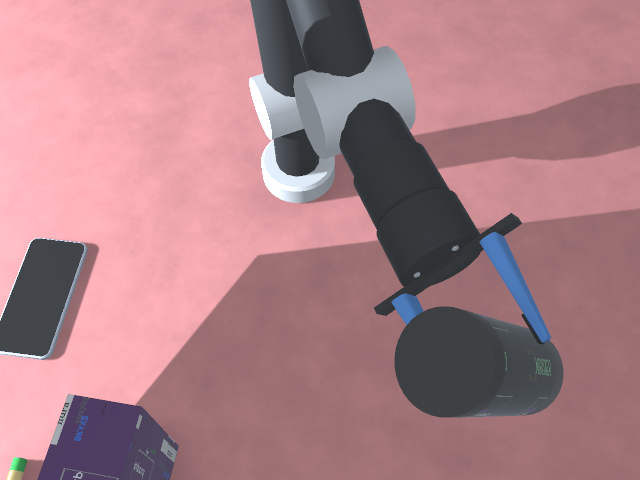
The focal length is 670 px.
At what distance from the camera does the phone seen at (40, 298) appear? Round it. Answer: Around 80 centimeters.
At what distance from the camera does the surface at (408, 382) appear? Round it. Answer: Around 38 centimeters.
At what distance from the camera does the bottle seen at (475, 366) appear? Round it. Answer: Around 36 centimeters.
